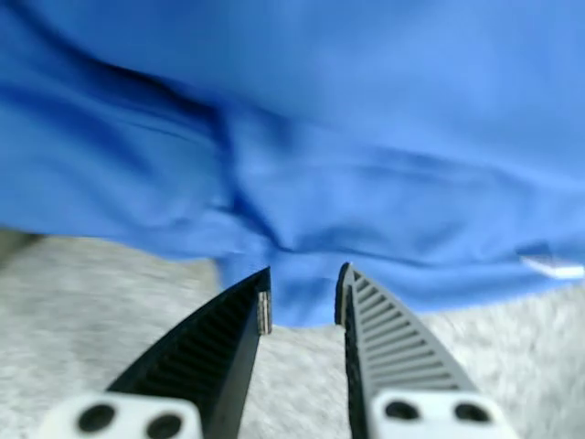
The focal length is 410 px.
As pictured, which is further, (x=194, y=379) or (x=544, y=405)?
(x=544, y=405)

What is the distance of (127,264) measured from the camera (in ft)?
0.597

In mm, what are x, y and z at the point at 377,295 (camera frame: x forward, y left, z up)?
(109, -24, -21)

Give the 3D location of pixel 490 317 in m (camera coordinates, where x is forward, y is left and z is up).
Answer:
(0.198, -0.097, -0.048)

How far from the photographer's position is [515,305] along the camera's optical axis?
0.639ft

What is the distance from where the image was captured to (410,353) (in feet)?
0.293

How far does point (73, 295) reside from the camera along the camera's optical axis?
190 mm

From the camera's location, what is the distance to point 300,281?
0.589 ft

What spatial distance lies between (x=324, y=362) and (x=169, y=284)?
8.6cm

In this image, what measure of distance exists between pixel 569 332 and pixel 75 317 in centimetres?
23.7

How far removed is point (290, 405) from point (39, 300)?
13.4cm

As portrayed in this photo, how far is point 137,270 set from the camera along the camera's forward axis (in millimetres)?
183

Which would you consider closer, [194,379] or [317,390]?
[194,379]

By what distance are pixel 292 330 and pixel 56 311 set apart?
0.110 meters

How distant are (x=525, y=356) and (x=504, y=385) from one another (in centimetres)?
2.1

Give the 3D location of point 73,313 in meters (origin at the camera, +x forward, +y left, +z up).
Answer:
(0.195, 0.098, -0.045)

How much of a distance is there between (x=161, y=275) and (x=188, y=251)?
2.1 cm

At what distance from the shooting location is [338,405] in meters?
0.221

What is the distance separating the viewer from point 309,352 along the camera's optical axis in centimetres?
20.5

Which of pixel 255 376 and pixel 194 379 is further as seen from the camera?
pixel 255 376

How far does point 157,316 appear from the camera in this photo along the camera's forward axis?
19.5cm
